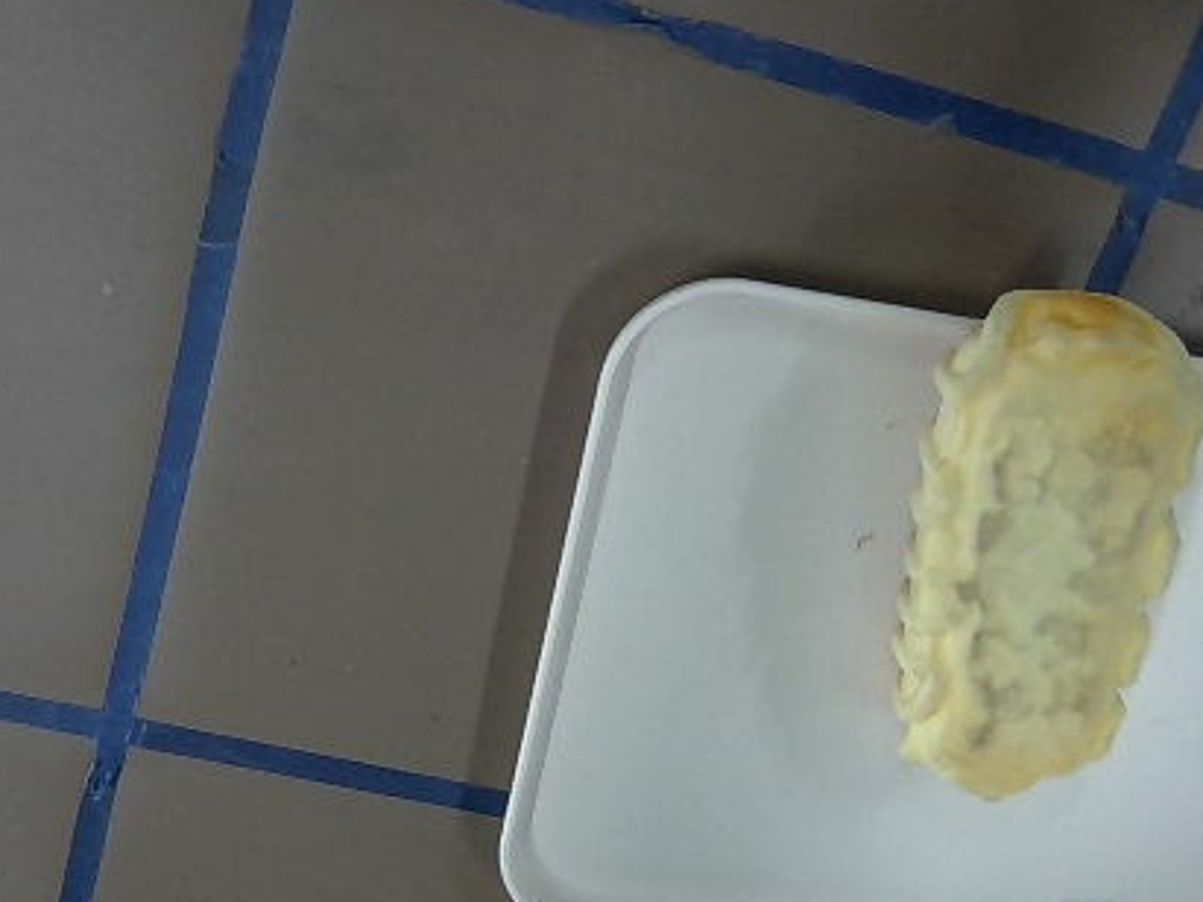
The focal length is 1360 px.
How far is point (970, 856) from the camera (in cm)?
44.4
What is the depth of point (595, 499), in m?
0.39
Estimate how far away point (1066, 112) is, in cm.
35.8
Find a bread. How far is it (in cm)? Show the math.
Pixel: (1058, 452)
Edge pixels: (915, 517), (1166, 573)
Size in pixels = √((1166 - 915)² + (573 - 517)²) = 257 px
True size ≈ 6.6 cm
Depth = focal length · true size / size in pixels = 1360 · 6.6 / 257 = 34.9 cm
